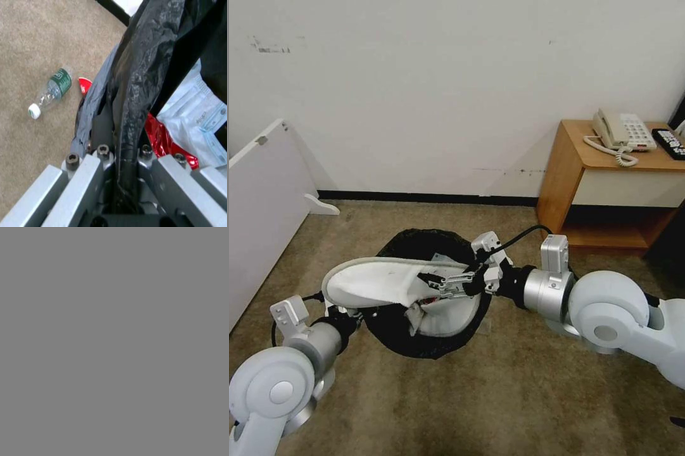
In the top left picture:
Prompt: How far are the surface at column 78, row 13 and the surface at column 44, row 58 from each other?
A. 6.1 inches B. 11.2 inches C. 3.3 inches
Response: B

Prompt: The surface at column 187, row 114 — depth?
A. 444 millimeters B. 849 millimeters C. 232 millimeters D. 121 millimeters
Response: C

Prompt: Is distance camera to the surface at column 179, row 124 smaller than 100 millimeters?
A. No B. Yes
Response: A

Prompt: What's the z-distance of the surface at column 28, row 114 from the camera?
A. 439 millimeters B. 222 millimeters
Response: A

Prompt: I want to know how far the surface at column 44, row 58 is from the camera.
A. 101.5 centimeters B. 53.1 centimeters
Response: B

